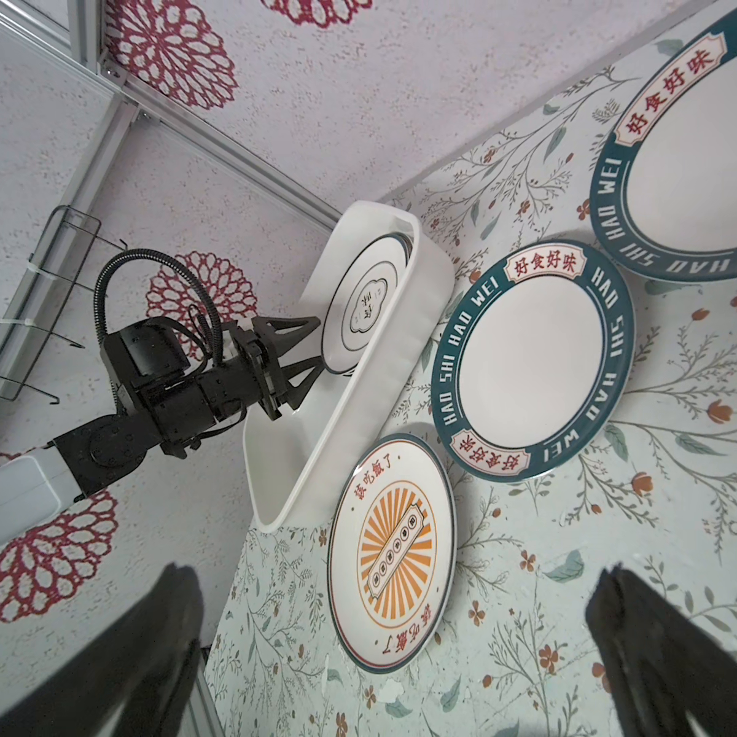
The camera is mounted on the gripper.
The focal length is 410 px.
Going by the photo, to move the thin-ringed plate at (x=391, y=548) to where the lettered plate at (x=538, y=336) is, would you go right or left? Right
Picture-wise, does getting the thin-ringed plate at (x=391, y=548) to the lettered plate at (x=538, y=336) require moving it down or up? Up
